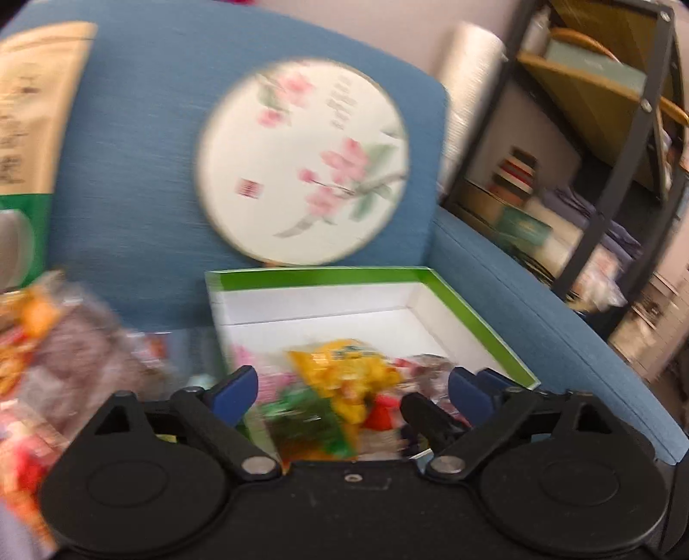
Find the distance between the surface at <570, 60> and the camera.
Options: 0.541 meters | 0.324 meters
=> 0.324 meters
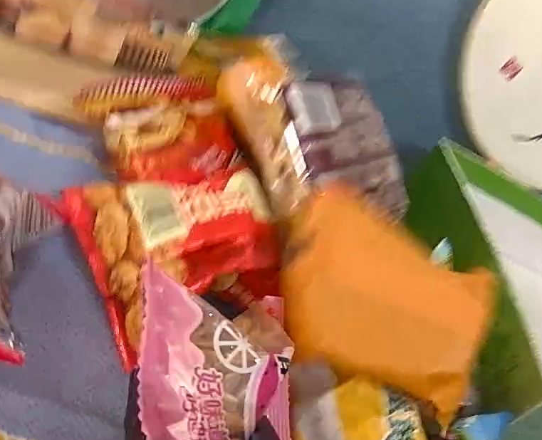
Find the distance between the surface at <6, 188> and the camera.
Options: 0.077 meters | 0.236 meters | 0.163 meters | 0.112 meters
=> 0.163 meters
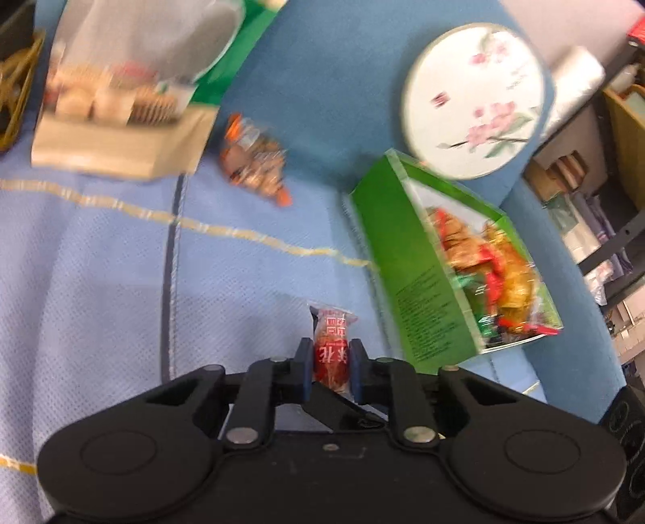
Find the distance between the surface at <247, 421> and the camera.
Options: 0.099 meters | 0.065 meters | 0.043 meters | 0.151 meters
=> 0.065 meters
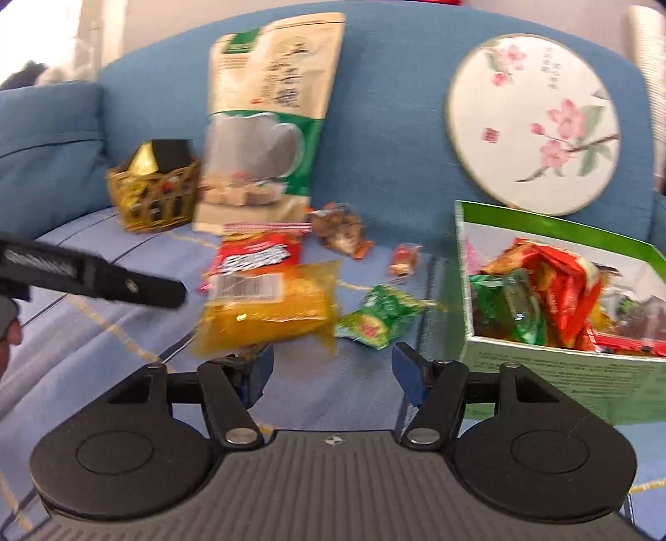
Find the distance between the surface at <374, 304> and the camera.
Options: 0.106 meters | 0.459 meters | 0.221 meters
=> 0.221 meters
